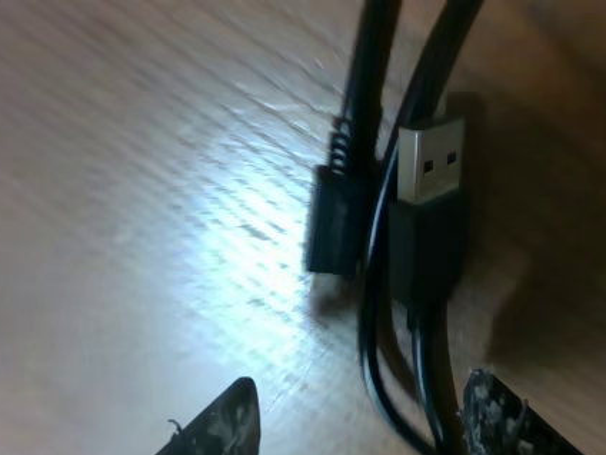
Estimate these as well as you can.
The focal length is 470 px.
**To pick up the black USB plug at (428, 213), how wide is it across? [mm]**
That'd be about 16 millimeters.

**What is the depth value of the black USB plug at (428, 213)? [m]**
It's 0.08 meters away.

